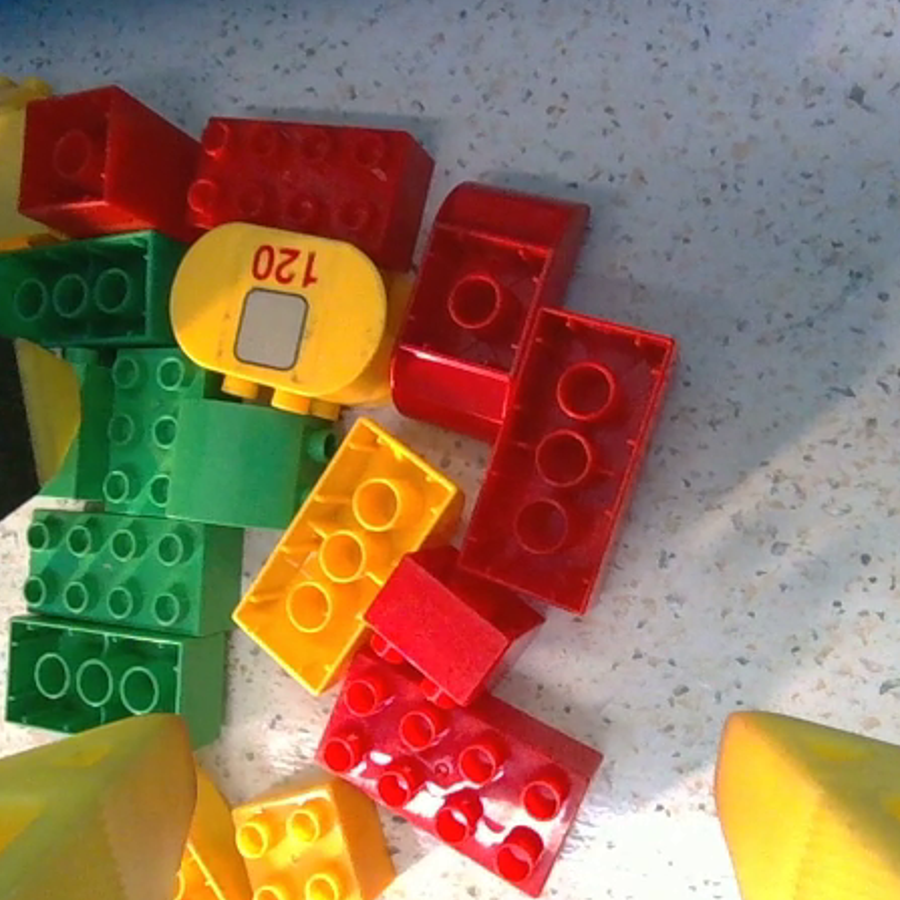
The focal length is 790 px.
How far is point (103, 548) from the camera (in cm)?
22.5
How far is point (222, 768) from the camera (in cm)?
23.0
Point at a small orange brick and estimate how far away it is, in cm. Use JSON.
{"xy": [309, 838], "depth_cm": 19.6}
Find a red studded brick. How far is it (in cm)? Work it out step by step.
Location: (470, 768)
Opposite edges: (338, 701), (569, 827)
Apparent size = √((569 − 338)² + (827 − 701)²) = 263 px
Physical size ≈ 6.1 cm
Distance = focal length × physical size ÷ apparent size = 790 × 6.1 ÷ 263 = 18.3 cm
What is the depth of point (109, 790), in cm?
7.2
